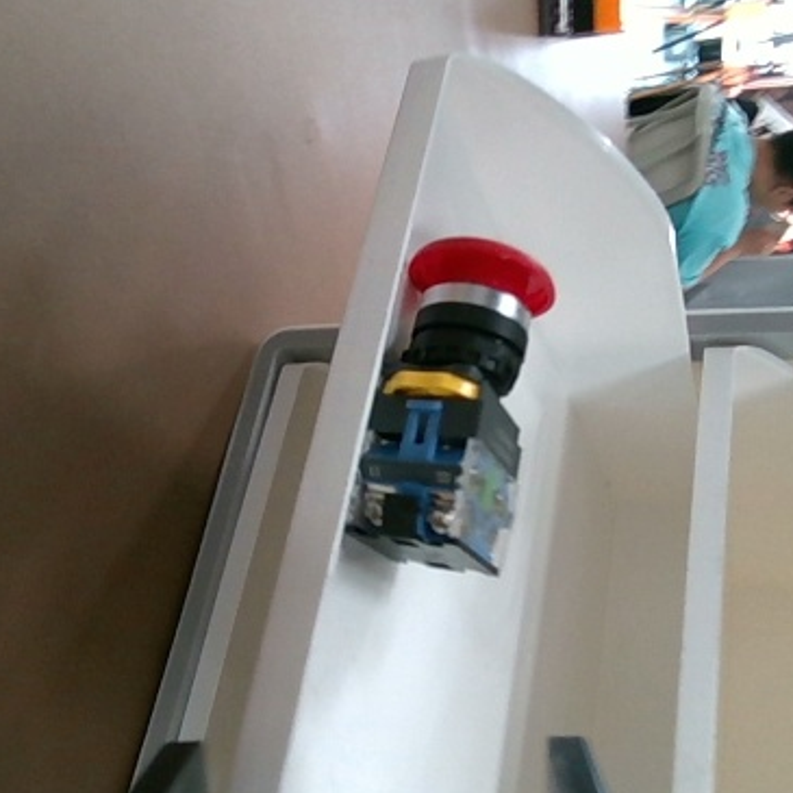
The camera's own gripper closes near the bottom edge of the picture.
how far is the red-capped button away from the gripper tips
(Unit: mm)
Answer:
124
